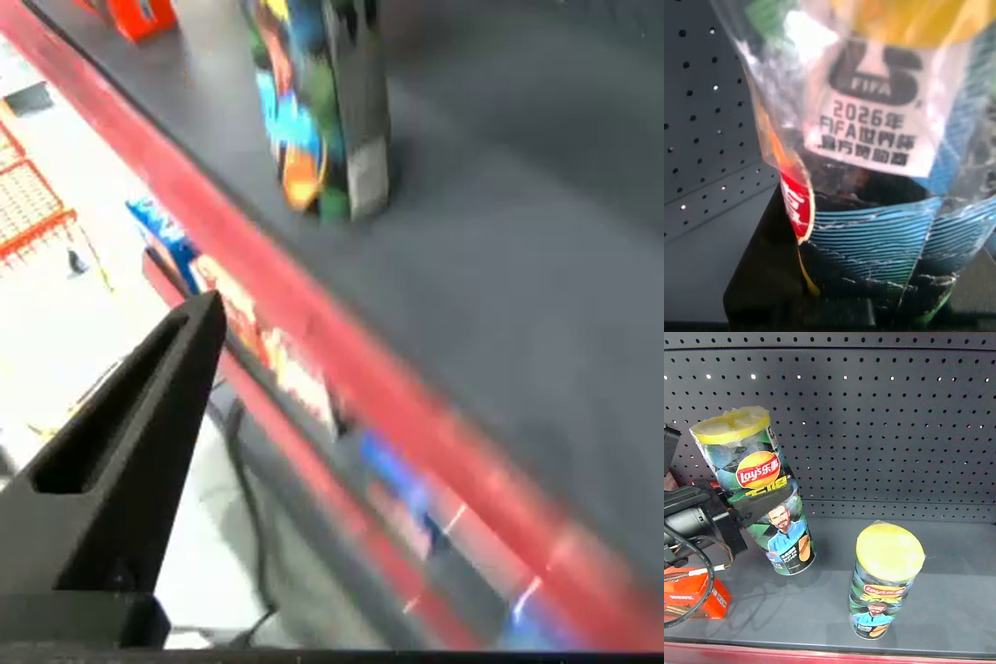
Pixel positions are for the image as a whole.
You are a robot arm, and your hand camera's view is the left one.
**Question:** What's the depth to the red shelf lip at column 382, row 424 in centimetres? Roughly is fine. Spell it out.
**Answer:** thirty-one centimetres

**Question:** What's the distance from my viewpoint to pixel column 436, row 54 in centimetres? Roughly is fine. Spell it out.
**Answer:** forty-six centimetres

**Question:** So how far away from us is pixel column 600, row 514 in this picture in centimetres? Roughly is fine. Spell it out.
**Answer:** twenty-three centimetres

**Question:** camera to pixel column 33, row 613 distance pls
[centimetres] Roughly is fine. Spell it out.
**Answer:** seven centimetres

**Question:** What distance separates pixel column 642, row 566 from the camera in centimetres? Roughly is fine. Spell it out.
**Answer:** twenty-one centimetres

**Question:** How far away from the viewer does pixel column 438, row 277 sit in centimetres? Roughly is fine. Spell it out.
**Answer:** thirty-two centimetres

